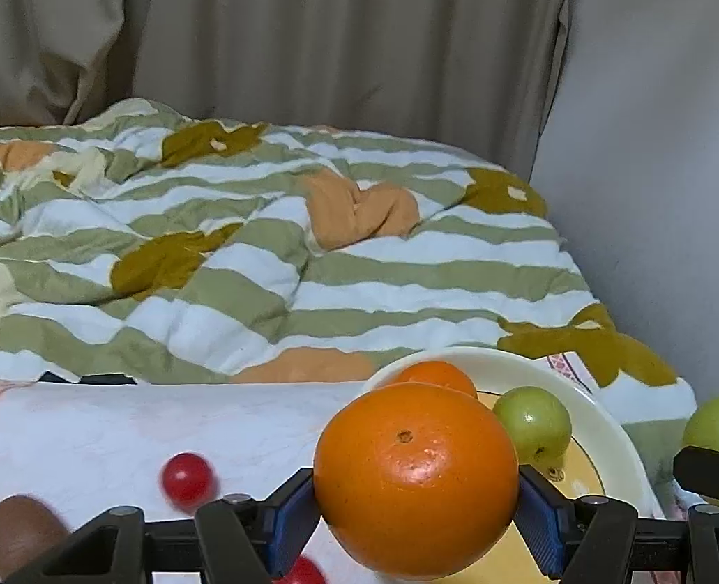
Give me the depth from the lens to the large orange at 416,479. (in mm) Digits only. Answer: 116
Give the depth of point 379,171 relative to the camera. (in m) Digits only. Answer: 1.097
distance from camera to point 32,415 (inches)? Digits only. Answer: 12.0
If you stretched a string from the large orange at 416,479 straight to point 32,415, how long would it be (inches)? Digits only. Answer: 12.2
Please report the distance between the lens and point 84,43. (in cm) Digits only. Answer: 100.1
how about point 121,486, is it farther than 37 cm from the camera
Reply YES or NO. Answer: NO
